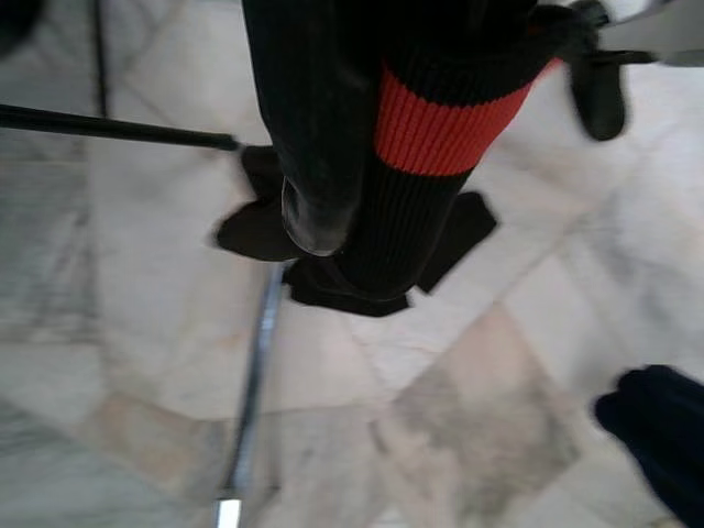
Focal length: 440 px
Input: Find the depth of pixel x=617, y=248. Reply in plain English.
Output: Pixel x=617, y=248 sits about 26 inches away.
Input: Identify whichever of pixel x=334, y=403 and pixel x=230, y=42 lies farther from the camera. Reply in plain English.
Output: My answer is pixel x=334, y=403.
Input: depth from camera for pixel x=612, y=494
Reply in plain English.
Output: 30 inches from the camera.
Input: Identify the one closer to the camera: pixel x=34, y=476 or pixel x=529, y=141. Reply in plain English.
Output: Should be pixel x=529, y=141.
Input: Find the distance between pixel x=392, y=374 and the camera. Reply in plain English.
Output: It's about 27 inches away.
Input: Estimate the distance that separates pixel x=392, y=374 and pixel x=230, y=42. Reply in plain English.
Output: The distance is about 21 inches.
